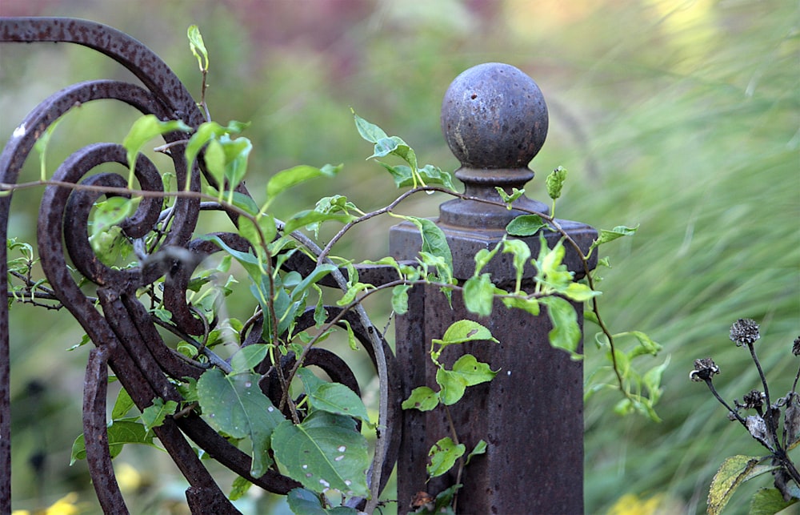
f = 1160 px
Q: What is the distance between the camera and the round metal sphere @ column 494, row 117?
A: The camera is 27.3 inches from the round metal sphere @ column 494, row 117.
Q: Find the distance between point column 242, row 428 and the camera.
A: The depth is 23.8 inches.
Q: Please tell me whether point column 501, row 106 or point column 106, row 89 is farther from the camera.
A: I'd go with point column 501, row 106.
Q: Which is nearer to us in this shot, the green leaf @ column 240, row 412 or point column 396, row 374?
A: Looks like the green leaf @ column 240, row 412.
